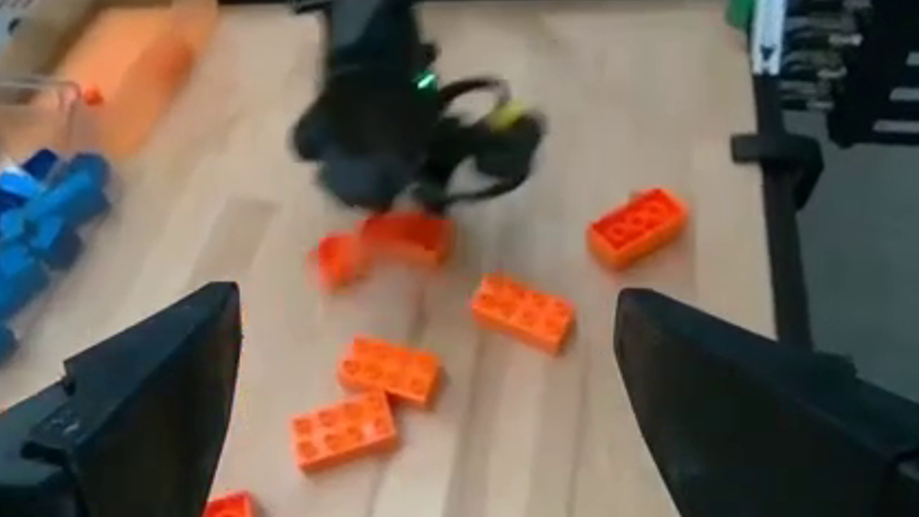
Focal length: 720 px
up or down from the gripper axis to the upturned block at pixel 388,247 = down
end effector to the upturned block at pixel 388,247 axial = 40.2 centimeters
